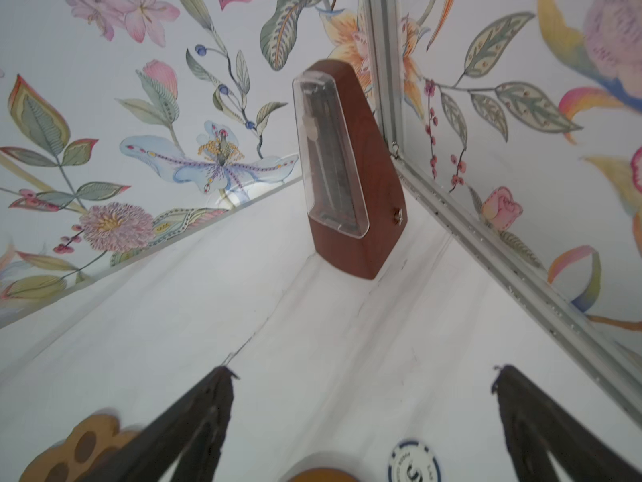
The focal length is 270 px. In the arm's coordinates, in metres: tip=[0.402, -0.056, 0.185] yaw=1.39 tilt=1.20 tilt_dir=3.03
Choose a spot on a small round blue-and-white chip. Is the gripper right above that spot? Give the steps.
Small round blue-and-white chip: pixel (412, 461)
Where the gripper would land: (396, 439)
Offset right in the picture ~ 0.012 m
Offset up in the picture ~ -0.013 m
Picture right, in the arm's axes = (cos(yaw), sin(yaw)) = (cos(1.39), sin(1.39)) = (0.180, 0.984)
Picture up, in the arm's axes = (-sin(yaw), cos(yaw)) = (-0.984, 0.180)
Move = offset right * picture right + offset up * picture up = 0.012 * (0.180, 0.984) + (-0.013) * (-0.984, 0.180) = (0.015, 0.009) m
Goal = tip + move = (0.402, -0.056) + (0.015, 0.009) = (0.417, -0.047) m
Distance to move = sqrt(0.015**2 + 0.009**2) = 0.017 m
Lined up (within 0.02 m)? 0.017 < 0.02, so yes
